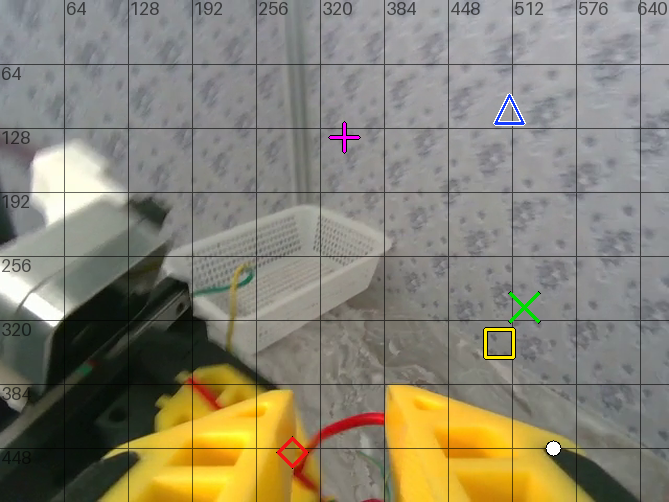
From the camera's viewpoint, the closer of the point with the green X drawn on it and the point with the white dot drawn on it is the point with the white dot drawn on it.
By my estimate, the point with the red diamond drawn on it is 0.080 metres from the camera.
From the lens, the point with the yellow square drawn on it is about 0.644 metres away.
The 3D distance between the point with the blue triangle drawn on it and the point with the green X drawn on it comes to 0.277 metres.
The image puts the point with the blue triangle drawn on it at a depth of 0.511 metres.
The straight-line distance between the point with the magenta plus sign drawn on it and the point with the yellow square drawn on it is 0.455 metres.
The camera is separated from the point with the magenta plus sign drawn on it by 0.775 metres.
